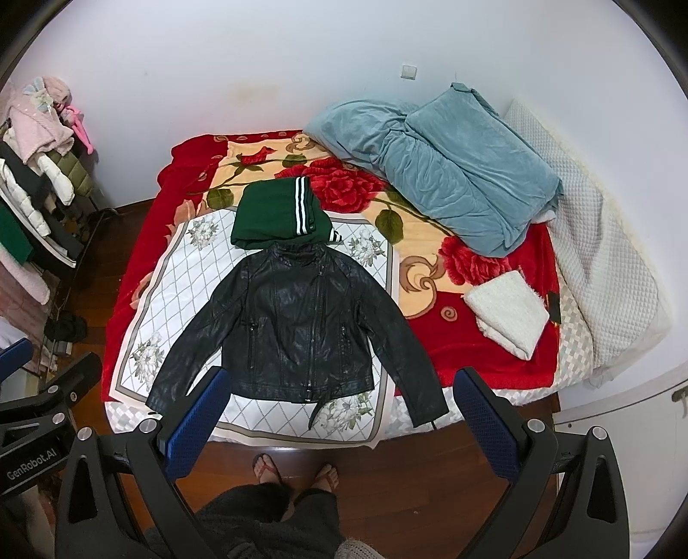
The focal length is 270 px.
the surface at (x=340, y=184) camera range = 107.4 centimeters.
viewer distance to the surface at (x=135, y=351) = 57.1 centimeters.
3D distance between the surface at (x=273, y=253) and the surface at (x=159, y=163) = 122.6 centimeters.
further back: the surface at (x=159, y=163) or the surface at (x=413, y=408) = The surface at (x=159, y=163).
